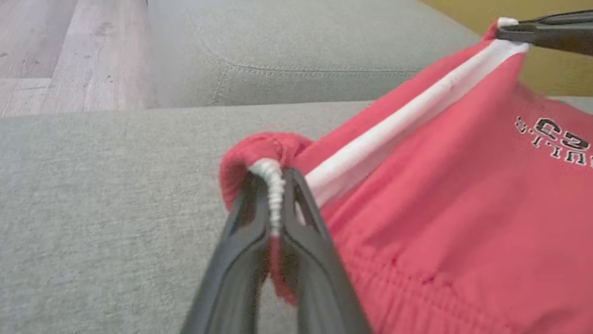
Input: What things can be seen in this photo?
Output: A garment, dark gripper jaws, grey upholstery, and some flooring
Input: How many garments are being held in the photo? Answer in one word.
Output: One
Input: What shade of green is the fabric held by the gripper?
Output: The fabric isn't green; it is red with a white stripe.
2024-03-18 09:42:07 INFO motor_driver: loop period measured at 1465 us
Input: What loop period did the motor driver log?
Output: 1465 us
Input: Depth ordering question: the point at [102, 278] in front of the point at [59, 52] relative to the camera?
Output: yes
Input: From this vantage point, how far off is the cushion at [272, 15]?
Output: 49.4 centimeters
